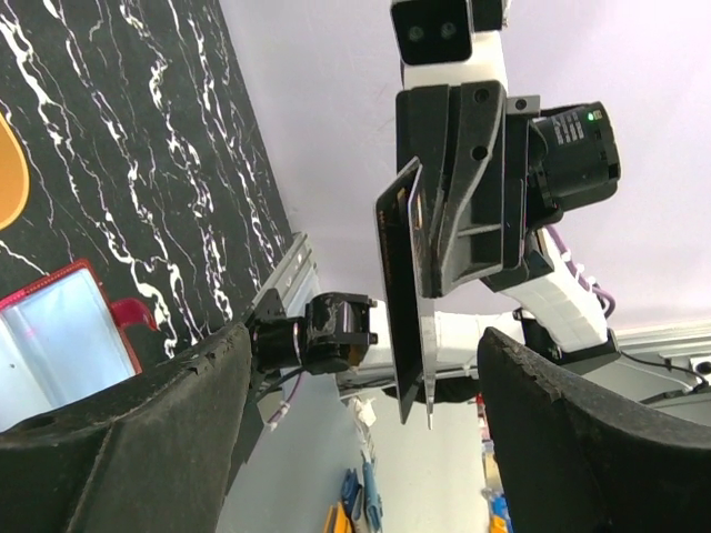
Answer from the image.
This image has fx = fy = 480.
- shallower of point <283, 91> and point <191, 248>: Point <191, 248>.
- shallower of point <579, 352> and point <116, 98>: Point <116, 98>.
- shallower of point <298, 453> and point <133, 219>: Point <133, 219>.
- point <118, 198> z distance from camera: 409 millimetres.
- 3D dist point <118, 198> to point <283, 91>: 399 millimetres.
